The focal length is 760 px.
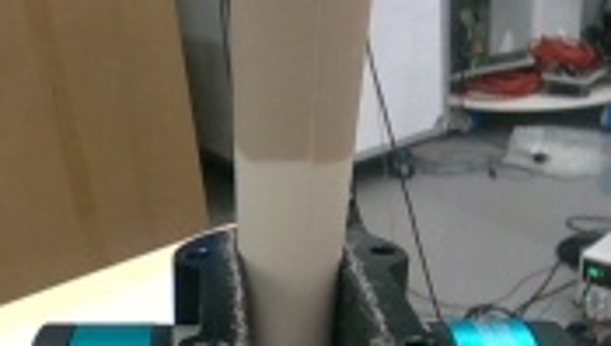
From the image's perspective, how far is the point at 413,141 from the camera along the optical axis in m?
2.783

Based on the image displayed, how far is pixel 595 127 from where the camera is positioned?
294.7 cm

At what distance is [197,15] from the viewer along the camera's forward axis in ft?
8.105

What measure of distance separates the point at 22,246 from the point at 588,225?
1586 millimetres

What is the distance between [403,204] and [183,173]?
732mm

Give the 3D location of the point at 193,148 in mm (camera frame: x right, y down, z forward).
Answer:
(-329, -69, 2214)

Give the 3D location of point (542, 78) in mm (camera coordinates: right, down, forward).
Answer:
(856, -334, 2986)

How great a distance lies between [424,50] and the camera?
8.780 feet

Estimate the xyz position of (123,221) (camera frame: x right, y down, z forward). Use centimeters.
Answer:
(-52.6, 14.0, 214.9)

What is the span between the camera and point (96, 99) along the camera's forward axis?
6.616ft

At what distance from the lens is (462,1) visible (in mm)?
3166

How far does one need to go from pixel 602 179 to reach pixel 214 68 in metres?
1.278

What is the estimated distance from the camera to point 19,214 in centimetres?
198.8

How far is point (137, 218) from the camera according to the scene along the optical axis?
2.170m

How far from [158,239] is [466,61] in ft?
5.023

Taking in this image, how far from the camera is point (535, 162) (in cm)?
272.8
